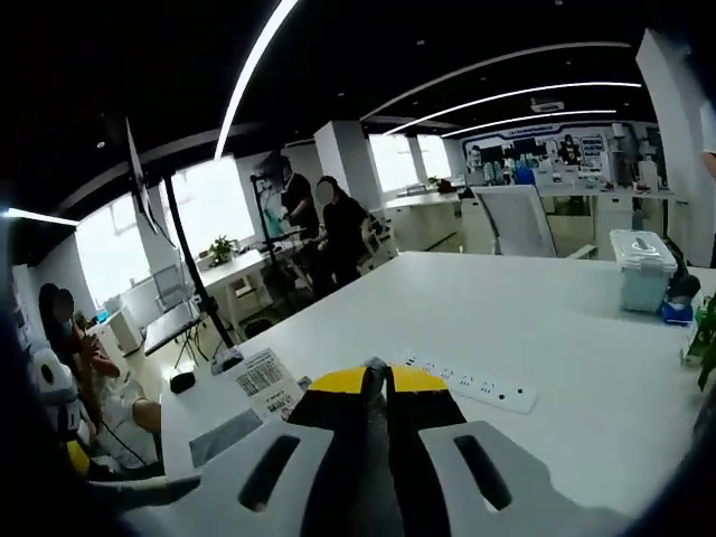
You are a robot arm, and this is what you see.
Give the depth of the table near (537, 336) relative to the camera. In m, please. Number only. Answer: 0.38
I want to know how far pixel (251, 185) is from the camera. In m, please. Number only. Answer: 4.10
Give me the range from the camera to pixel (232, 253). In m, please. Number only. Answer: 2.78
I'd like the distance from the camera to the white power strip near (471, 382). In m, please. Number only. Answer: 0.34
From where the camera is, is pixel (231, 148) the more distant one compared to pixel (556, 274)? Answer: yes
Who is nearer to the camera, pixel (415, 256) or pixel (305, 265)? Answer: pixel (415, 256)
